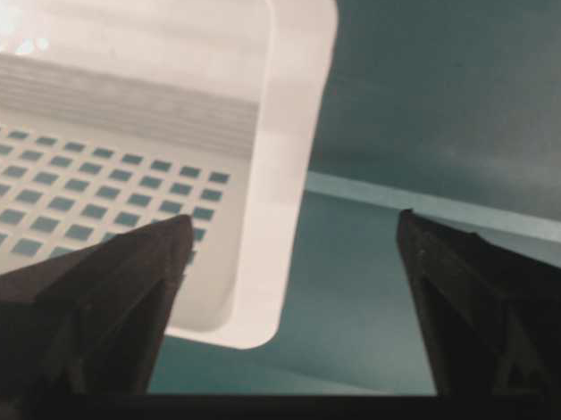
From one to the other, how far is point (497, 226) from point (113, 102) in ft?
0.694

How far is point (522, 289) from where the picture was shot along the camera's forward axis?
96 millimetres

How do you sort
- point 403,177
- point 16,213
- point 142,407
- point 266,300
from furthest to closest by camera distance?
point 403,177
point 16,213
point 266,300
point 142,407

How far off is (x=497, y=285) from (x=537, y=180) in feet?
0.702

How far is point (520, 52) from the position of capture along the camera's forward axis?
26.0 centimetres

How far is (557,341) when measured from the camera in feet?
0.272

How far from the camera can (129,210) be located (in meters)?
0.266

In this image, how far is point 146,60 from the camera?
0.290 meters

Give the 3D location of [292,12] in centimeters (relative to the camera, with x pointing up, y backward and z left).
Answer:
(5.2, -15.2, -0.3)

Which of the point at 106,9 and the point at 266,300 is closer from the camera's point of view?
the point at 266,300

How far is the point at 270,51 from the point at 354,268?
0.200 metres

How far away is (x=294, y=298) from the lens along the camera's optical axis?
0.355 m

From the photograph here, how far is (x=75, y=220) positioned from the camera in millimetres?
254

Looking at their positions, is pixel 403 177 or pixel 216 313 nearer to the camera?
pixel 216 313

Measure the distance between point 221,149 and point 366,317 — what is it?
0.451 ft

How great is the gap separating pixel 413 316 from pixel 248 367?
0.387 feet

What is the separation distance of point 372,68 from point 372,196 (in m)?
0.070

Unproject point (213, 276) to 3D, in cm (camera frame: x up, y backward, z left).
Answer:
(-2.8, -23.8, 2.7)

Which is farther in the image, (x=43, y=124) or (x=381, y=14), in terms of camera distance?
(x=43, y=124)

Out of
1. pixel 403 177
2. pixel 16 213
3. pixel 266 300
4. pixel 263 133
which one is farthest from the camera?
pixel 403 177

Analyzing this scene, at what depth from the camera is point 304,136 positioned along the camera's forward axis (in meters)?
0.169

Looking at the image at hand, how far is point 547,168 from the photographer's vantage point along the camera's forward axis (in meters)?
0.286

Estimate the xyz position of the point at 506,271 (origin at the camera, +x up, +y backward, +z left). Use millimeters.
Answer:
(-11, -104, -41)
